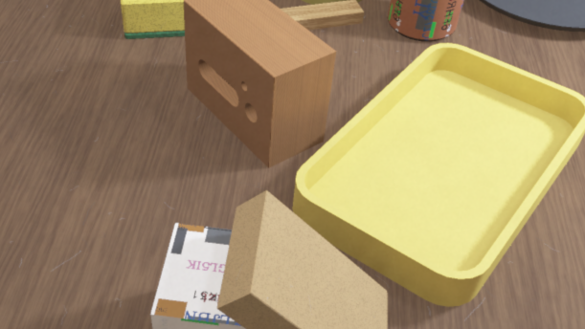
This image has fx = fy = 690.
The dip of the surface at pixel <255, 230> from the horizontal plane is 45 degrees.
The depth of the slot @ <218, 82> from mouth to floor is 13 mm.
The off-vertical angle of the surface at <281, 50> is 90 degrees.
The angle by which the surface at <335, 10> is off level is 2 degrees.
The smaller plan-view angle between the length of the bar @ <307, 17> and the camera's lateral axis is 17 degrees.
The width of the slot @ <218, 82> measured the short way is 18 mm.
